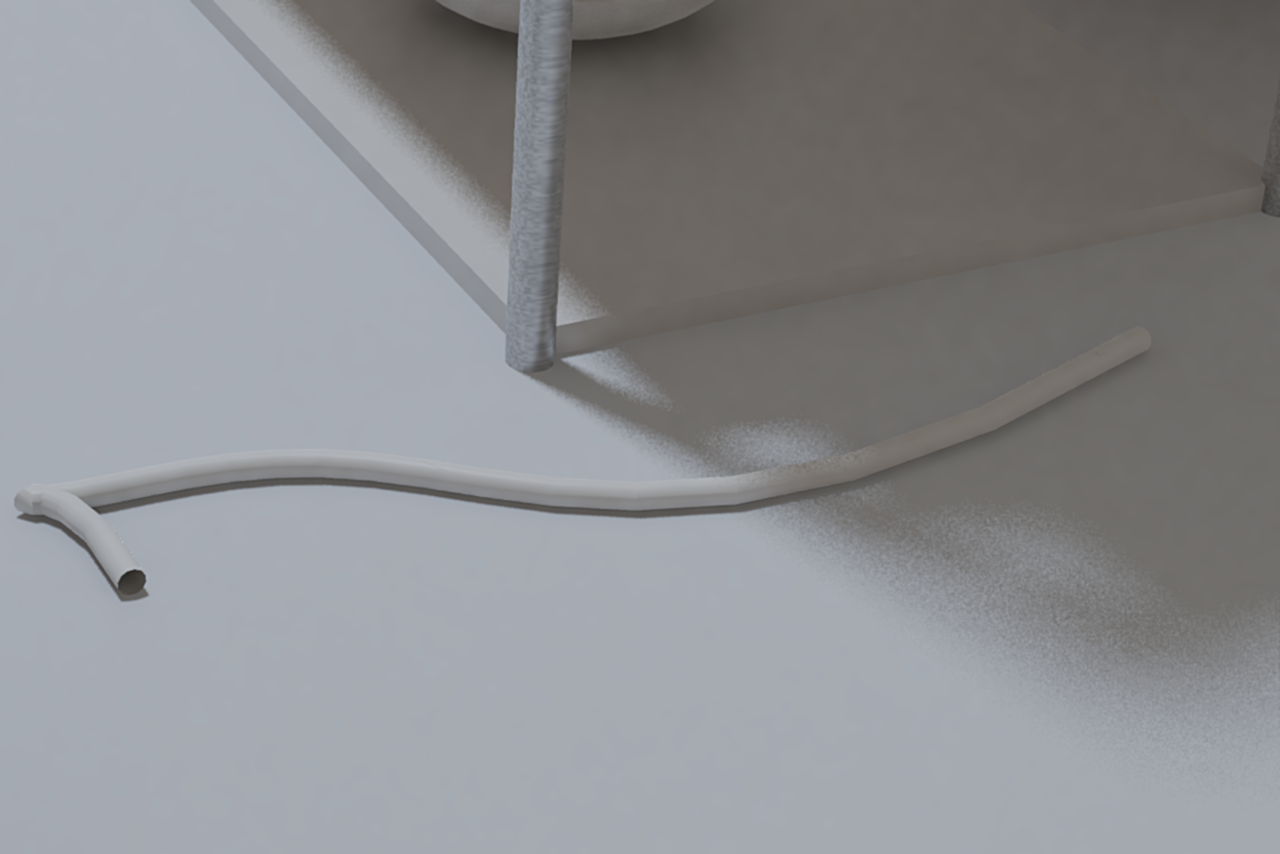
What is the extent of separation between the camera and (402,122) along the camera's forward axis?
31.62 inches

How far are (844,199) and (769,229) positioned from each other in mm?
28

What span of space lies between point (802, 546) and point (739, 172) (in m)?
0.167

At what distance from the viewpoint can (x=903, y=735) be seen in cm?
59.4

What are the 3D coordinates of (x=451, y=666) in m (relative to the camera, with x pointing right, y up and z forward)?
(-0.038, -0.048, 0.605)

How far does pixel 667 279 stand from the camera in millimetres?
736

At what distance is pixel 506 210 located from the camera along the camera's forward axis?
762mm

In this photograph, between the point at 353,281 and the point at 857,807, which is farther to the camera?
the point at 353,281

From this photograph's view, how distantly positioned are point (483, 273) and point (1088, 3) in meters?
0.277

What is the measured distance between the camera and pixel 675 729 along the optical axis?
23.26 inches

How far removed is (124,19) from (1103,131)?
0.283m

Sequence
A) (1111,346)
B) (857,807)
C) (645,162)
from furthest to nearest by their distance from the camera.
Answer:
(645,162) → (1111,346) → (857,807)

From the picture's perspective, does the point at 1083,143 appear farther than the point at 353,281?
Yes

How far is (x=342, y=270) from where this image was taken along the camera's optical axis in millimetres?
746

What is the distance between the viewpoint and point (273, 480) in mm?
661

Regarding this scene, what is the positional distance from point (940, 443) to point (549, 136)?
0.113m

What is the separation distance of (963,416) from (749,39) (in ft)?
0.691

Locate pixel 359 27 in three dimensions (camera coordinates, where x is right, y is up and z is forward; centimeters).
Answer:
(-8.0, 11.4, 85.6)

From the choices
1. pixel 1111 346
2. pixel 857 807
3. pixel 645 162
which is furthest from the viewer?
pixel 645 162

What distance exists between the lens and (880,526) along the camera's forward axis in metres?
0.659

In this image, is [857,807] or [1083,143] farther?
[1083,143]

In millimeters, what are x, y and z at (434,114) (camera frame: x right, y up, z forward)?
(-55, 84, 809)

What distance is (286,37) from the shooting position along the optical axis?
84.6cm
